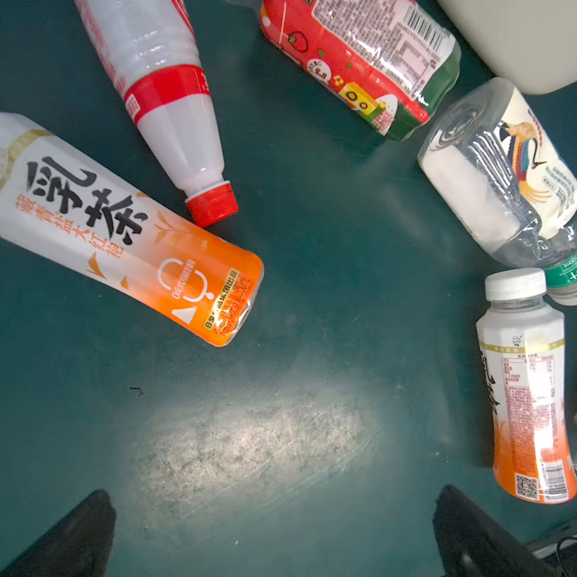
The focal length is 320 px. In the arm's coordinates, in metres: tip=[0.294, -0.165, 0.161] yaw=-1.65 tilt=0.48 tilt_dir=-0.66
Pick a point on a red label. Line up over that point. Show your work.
Red label: at (174, 82)
Going straight down, the gripper lands at: (213, 368)
Error right in the image ≈ -0.024 m
Error up in the image ≈ 0.157 m
Image right, in the arm's axes = (cos(yaw), sin(yaw)) = (cos(-1.65), sin(-1.65)) = (-0.079, -0.997)
Image up, in the arm's axes = (-sin(yaw), cos(yaw)) = (0.997, -0.079)
Move = error right · image right + error up · image up = -0.024 · (-0.079, -0.997) + 0.157 · (0.997, -0.079) = (0.158, 0.012) m
Goal = tip + move = (0.294, -0.165) + (0.158, 0.012) = (0.452, -0.153) m
Length of the move = √(0.158² + 0.012²) = 0.158 m
Lined up before moving (within 0.02 m)? 0.158 ≥ 0.02, so no
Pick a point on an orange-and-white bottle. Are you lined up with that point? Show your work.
Orange-and-white bottle: at (520, 329)
Going straight down, the gripper lands at: (213, 368)
Error right in the image ≈ 0.234 m
Error up in the image ≈ 0.025 m
Image right, in the arm's axes = (cos(yaw), sin(yaw)) = (cos(-1.65), sin(-1.65)) = (-0.079, -0.997)
Image up, in the arm's axes = (-sin(yaw), cos(yaw)) = (0.997, -0.079)
Move = error right · image right + error up · image up = 0.234 · (-0.079, -0.997) + 0.025 · (0.997, -0.079) = (0.006, -0.235) m
Goal = tip + move = (0.294, -0.165) + (0.006, -0.235) = (0.300, -0.400) m
Length of the move = √(0.006² + (-0.235)²) = 0.235 m
Lined up (within 0.02 m)? 0.235 ≥ 0.02, so no
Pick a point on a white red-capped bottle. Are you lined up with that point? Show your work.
White red-capped bottle: at (142, 34)
Going straight down, the gripper lands at: (213, 368)
Error right in the image ≈ -0.039 m
Error up in the image ≈ 0.173 m
Image right, in the arm's axes = (cos(yaw), sin(yaw)) = (cos(-1.65), sin(-1.65)) = (-0.079, -0.997)
Image up, in the arm's axes = (-sin(yaw), cos(yaw)) = (0.997, -0.079)
Move = error right · image right + error up · image up = -0.039 · (-0.079, -0.997) + 0.173 · (0.997, -0.079) = (0.176, 0.025) m
Goal = tip + move = (0.294, -0.165) + (0.176, 0.025) = (0.470, -0.140) m
Length of the move = √(0.176² + 0.025²) = 0.178 m
Lined up (within 0.02 m)? 0.178 ≥ 0.02, so no
